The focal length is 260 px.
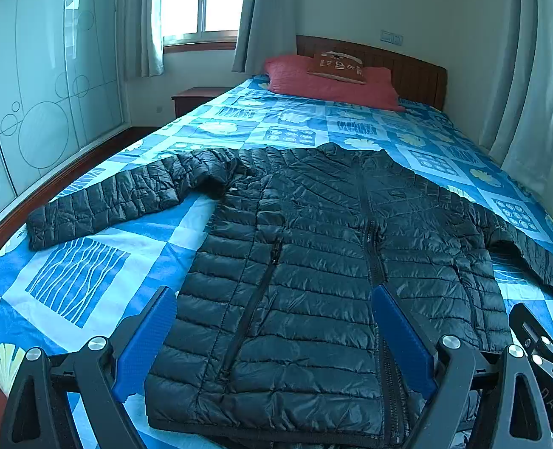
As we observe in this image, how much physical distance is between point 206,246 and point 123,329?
0.915 feet

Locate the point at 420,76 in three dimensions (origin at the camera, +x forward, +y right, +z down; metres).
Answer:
(1.399, 0.999, -1.018)

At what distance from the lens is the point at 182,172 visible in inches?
18.68

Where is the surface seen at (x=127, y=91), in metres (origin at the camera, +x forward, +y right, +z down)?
(1.806, -1.299, -1.155)

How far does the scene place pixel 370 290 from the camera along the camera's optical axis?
1.023 feet

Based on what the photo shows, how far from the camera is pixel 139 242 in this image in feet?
1.17

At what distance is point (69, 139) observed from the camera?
139.9 cm

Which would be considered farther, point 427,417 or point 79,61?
point 79,61

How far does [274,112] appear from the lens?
938 millimetres

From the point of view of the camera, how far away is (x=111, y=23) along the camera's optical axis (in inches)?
52.72

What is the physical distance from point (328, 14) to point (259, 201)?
5.528 feet

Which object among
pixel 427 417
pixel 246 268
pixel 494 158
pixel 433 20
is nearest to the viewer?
pixel 427 417

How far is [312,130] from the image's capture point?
813mm

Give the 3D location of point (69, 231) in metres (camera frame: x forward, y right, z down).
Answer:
(0.340, -0.348, 0.013)

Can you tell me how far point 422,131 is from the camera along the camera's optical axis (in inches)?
38.84

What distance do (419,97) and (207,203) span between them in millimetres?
1741

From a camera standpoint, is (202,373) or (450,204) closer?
(202,373)

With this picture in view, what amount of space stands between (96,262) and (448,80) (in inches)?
80.46

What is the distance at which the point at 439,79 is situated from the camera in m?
1.37

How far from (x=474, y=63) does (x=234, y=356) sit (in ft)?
5.58

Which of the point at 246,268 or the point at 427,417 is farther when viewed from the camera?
the point at 246,268

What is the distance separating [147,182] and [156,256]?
0.18 m

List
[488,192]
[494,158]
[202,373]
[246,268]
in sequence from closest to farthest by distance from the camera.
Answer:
[202,373] < [246,268] < [488,192] < [494,158]
